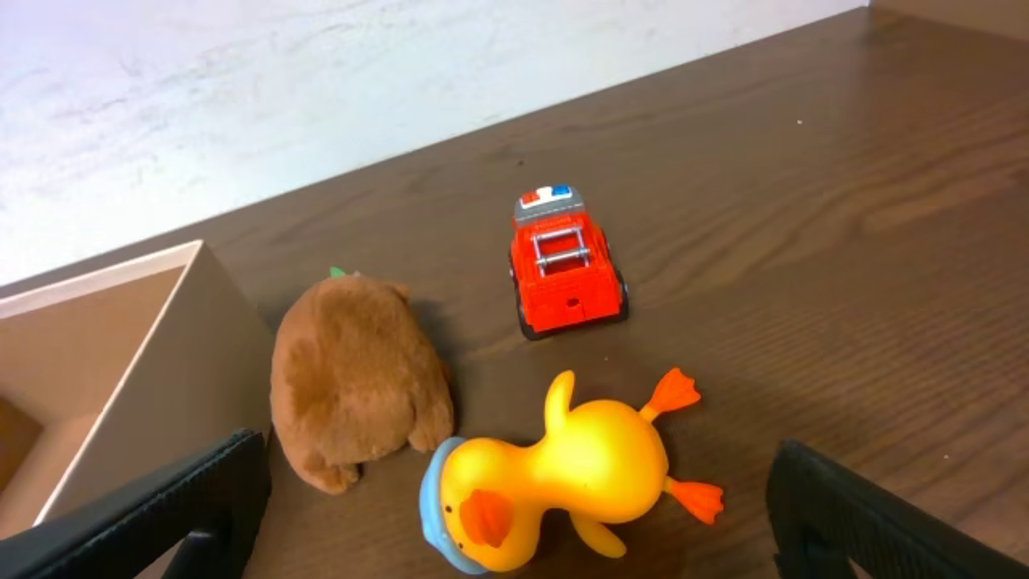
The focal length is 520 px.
Q: is the brown plush less than 2 inches across
(Y/N)
A: N.
Q: Which way must the yellow duck move to reach the brown plush, left or right?
A: Left.
Q: Given that the brown plush won't move, must the red toy truck go left or right to reach it?
A: Left.
Q: can you tell me if the brown plush is down or up from the yellow duck in the picture?
A: Up.
Q: Moving the red toy truck toward the yellow duck: up or down, as seen in the picture?
A: Down.
